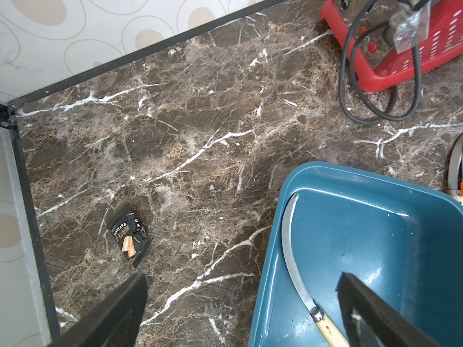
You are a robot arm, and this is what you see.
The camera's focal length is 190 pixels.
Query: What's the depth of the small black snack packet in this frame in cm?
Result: 29.8
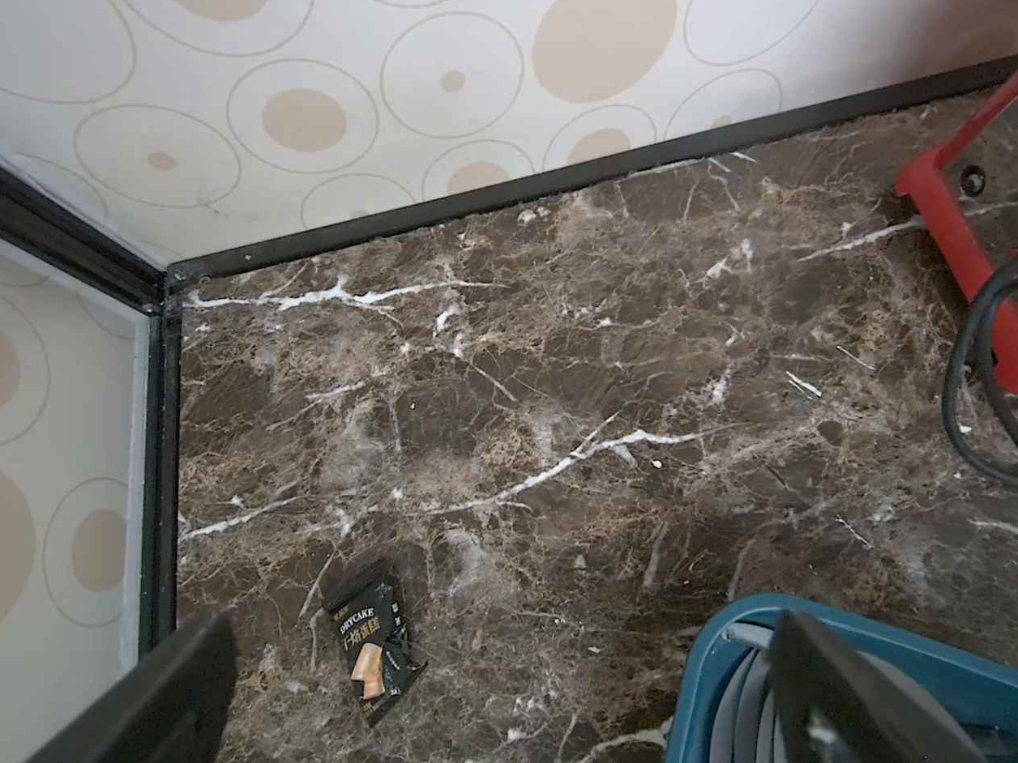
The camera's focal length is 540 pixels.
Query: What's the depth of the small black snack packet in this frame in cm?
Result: 35.4
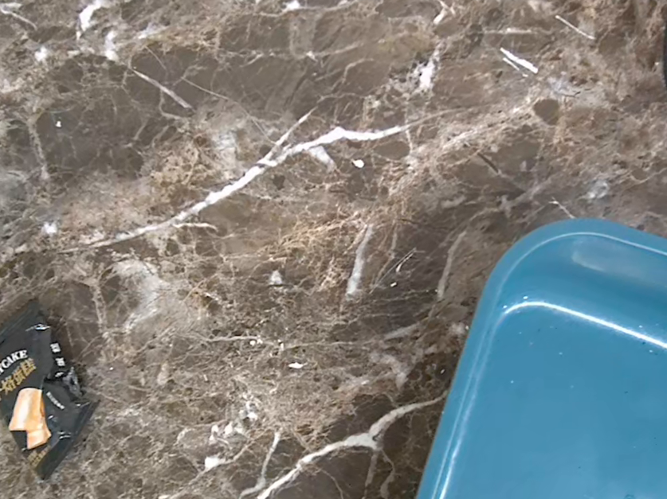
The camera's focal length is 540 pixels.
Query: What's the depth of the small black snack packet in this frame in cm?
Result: 28.6
